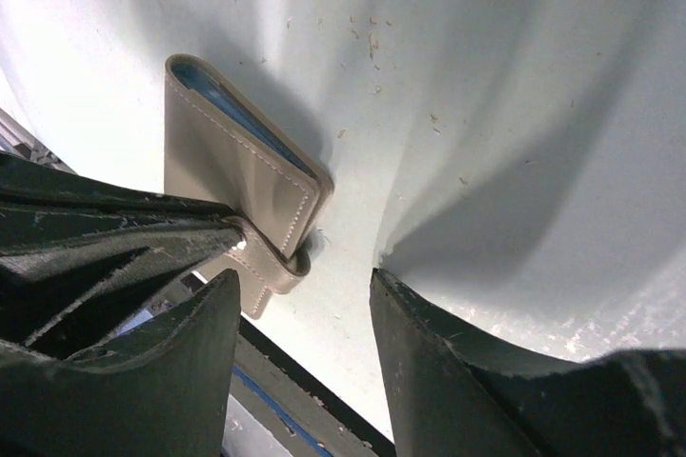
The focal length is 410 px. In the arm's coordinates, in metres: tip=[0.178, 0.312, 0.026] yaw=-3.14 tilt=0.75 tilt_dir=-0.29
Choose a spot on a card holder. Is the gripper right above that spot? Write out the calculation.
Card holder: at (234, 164)
Where the gripper would land: (336, 253)
Error right in the image ≈ -0.034 m
Error up in the image ≈ 0.035 m
Image right, in the arm's axes = (cos(yaw), sin(yaw)) = (cos(-3.14), sin(-3.14)) = (-1.000, -0.002)
Image up, in the arm's axes = (-sin(yaw), cos(yaw)) = (0.002, -1.000)
Move = error right × image right + error up × image up = -0.034 × (-1.000, -0.002) + 0.035 × (0.002, -1.000) = (0.034, -0.035) m
Target = tip + move = (0.178, 0.312) + (0.034, -0.035) = (0.212, 0.277) m
Length of the move = √(0.034² + (-0.035)²) = 0.049 m
Lined up (within 0.02 m)? 0.049 ≥ 0.02, so no
